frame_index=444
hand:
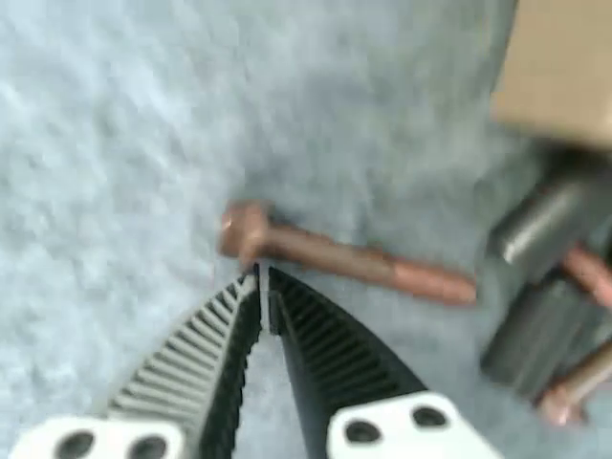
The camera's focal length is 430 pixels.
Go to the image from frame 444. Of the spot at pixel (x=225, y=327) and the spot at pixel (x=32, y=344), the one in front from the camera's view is the spot at pixel (x=225, y=327).
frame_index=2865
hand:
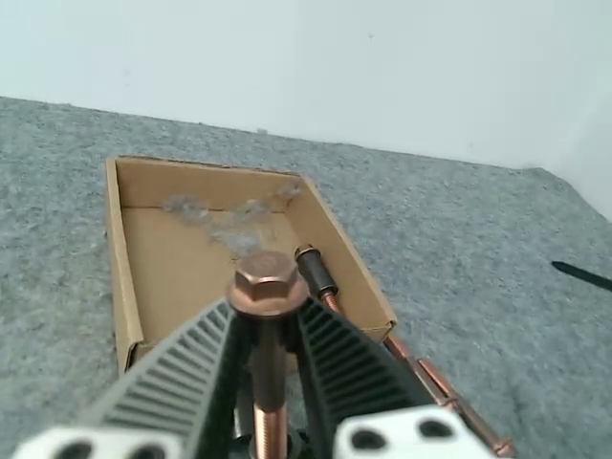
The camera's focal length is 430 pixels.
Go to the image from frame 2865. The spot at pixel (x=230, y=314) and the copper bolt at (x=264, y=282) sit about 12 mm from each other.
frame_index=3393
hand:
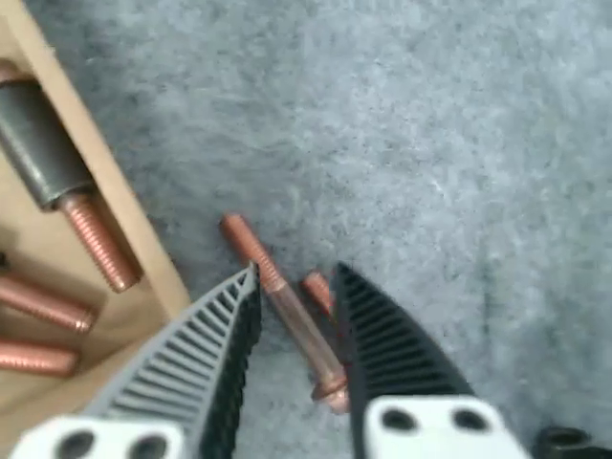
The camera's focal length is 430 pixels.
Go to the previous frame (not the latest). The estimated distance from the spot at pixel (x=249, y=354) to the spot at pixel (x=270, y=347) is 6 mm.
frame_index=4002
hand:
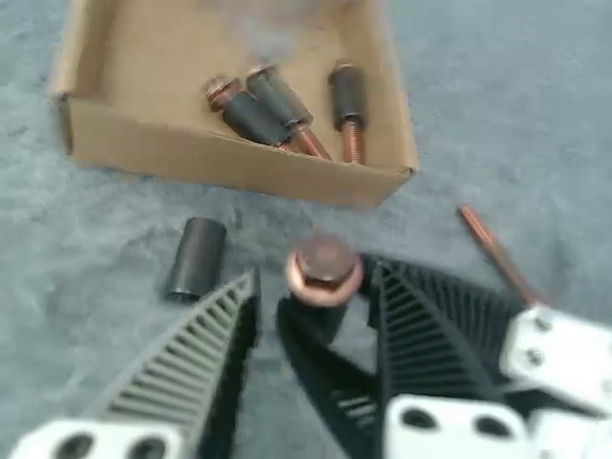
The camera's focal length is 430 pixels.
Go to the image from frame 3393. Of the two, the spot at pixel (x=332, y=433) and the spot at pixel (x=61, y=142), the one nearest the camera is the spot at pixel (x=61, y=142).
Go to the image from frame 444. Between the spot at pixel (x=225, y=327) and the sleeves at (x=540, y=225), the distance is 82 mm.
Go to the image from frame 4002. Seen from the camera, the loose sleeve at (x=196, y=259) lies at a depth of 152 mm.
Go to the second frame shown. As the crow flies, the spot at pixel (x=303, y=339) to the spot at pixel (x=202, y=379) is 24 mm.
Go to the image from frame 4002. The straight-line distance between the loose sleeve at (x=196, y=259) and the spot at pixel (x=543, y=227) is 189 mm.
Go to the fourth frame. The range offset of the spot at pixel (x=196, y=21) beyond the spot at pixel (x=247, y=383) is 51 mm.
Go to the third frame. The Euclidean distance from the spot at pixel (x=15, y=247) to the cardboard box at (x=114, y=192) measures 43 mm.
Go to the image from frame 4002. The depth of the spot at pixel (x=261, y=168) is 165 mm.
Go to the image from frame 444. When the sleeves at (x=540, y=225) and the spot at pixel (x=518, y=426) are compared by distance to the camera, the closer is the sleeves at (x=540, y=225).
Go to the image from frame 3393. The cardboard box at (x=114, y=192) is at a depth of 106 mm.
